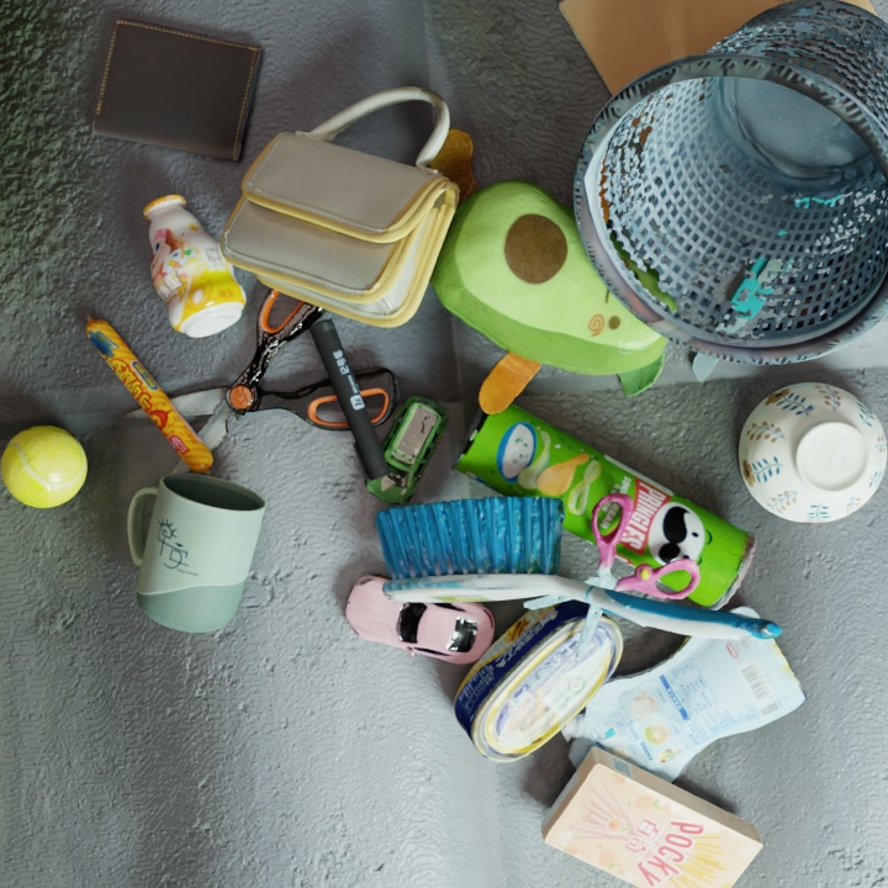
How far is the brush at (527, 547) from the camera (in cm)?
81.6
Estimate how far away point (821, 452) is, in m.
0.855
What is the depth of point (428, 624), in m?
0.897
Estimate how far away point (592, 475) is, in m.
0.851
